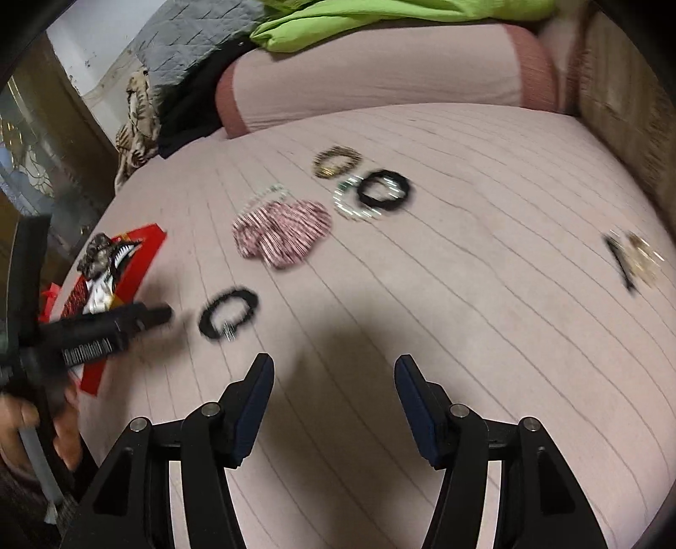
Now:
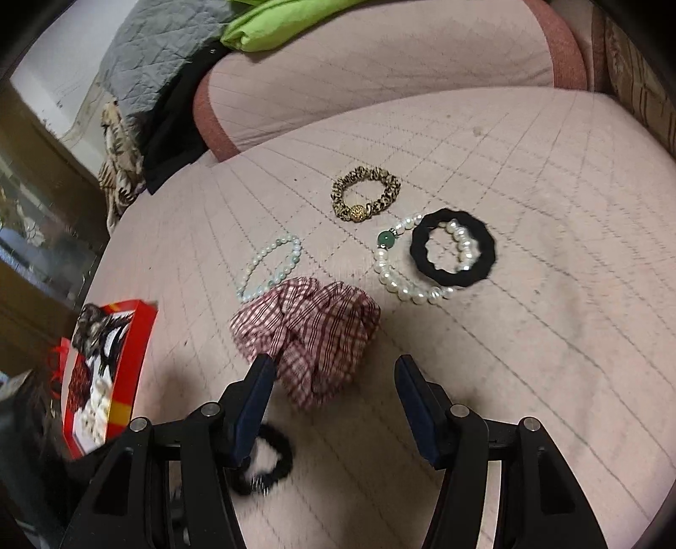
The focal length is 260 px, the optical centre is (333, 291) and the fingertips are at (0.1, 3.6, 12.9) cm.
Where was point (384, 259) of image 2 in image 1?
[339, 197]
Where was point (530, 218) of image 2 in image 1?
[447, 181]
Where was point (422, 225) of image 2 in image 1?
[366, 177]
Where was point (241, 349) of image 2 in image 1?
[237, 237]
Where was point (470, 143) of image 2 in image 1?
[420, 138]
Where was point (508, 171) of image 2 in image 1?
[442, 155]
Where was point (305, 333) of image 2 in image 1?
[282, 222]
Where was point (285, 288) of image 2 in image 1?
[274, 204]
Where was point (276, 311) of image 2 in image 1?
[267, 215]
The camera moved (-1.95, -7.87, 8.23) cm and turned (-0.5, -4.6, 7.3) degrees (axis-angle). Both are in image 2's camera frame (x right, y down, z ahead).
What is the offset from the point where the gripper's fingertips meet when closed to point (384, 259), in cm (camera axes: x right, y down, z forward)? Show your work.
Same point in image 1: (339, 197)
Lens distortion: too large to triangulate
Depth by eye ≈ 16.9 cm
Right of the camera = (x - centre x) * depth / focal length = (384 - 333) * 16.9 / 260 = 3.3 cm
Down from the camera = (y - centre y) * depth / focal length = (259 - 291) * 16.9 / 260 = -2.1 cm
Offset = (right, down, depth) - fingertips = (3.3, -2.1, 16.9) - (0.1, 3.6, 12.9) = (3.2, -5.7, 4.0) cm
Between the fingers? no
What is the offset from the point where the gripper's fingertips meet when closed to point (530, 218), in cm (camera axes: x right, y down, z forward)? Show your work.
Same point in image 1: (447, 181)
Lens distortion: too large to triangulate
Depth by eye ≈ 13.6 cm
Right of the camera ≈ 13.5 cm
Down from the camera ≈ -5.0 cm
Offset = (right, down, depth) - fingertips = (13.5, -5.0, 13.6) - (0.1, 3.6, 12.9) = (13.4, -8.6, 0.7) cm
Between the fingers? no
